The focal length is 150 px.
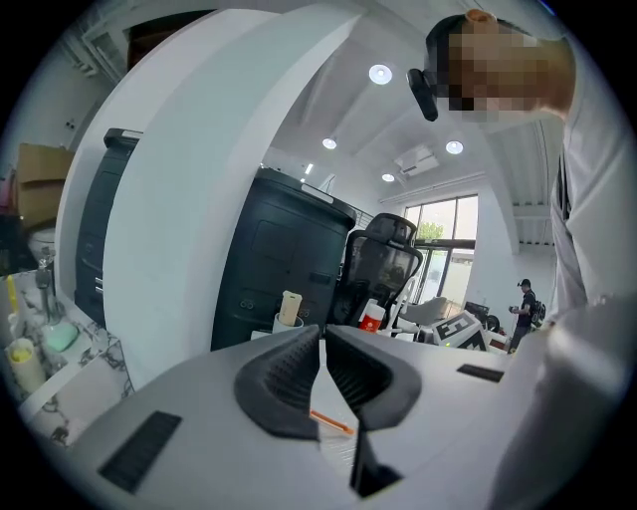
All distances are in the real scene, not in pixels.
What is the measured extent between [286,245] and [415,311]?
3.610 ft

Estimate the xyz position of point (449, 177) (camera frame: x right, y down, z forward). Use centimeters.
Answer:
(434.0, -250.4, 371.7)

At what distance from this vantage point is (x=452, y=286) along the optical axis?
3811 millimetres

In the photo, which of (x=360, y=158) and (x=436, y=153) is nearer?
(x=436, y=153)

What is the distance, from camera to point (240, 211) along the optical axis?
0.418 m

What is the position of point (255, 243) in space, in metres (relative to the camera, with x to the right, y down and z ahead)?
(-0.218, -0.034, 0.498)

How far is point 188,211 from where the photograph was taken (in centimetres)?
18.5

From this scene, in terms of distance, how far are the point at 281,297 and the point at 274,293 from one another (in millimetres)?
31

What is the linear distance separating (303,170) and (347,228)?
5.780m

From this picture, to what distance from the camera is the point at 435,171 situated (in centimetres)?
418.7

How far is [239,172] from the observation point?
0.280 meters

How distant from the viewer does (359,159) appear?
213.93 inches

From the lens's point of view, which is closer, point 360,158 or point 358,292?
point 358,292

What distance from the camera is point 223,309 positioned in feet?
1.528

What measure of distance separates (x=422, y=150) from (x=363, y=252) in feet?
17.872

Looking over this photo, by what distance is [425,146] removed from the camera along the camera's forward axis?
3579 mm

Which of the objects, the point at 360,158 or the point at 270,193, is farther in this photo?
the point at 360,158

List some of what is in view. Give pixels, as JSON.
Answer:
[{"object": "squeegee", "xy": [329, 421]}]
